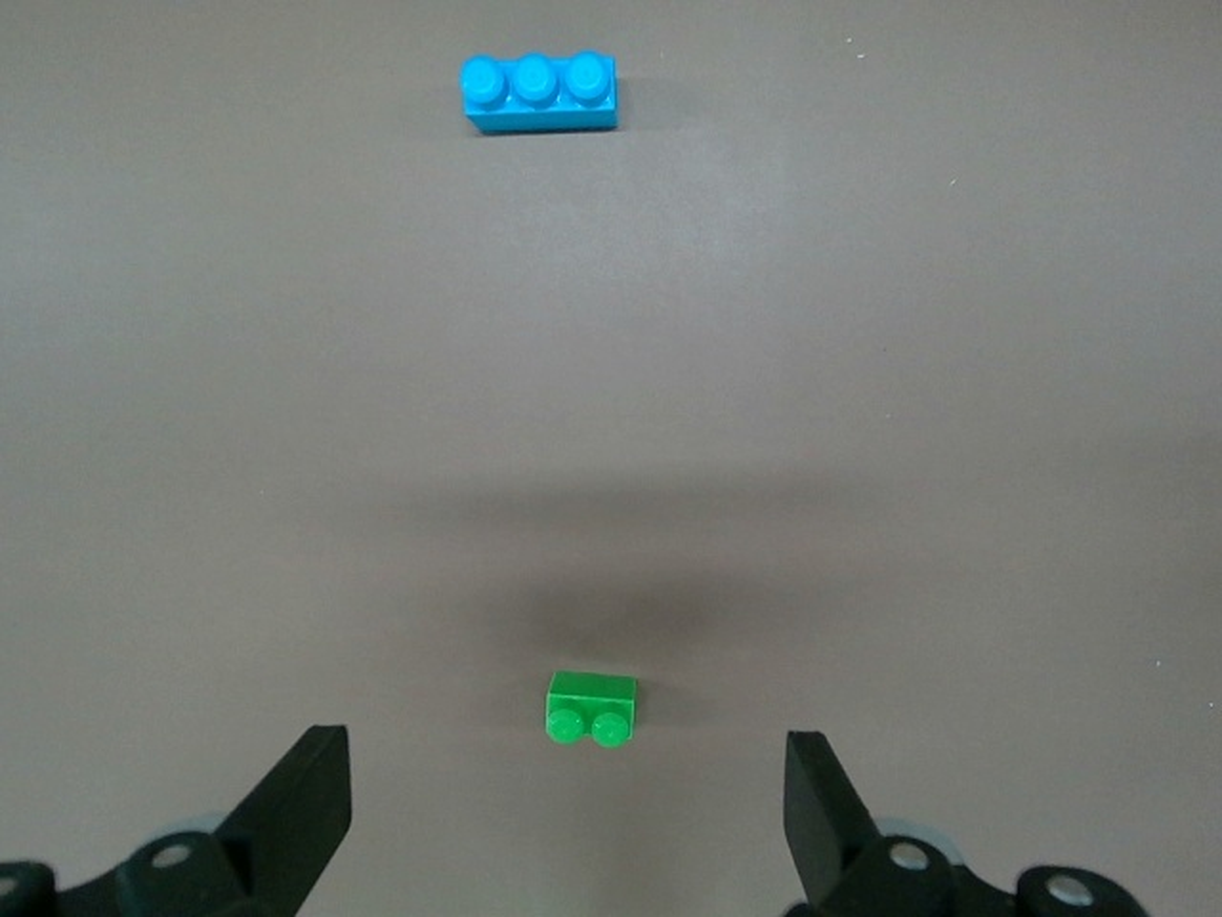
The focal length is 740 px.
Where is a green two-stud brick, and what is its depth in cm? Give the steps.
Position in the image: (594, 709)
Edges: (547, 705), (634, 713)
Span in the image = √((634 − 547)² + (713 − 705)²) = 87 px
Physical span ≈ 6.1 cm
Distance from the camera = focal length × physical span ÷ span in the image = 740 × 6.1 ÷ 87 = 51.9 cm
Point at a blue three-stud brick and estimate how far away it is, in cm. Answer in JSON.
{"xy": [543, 92], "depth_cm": 44.8}
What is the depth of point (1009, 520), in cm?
52.5
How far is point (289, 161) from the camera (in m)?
0.50
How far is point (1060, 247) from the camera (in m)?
0.49
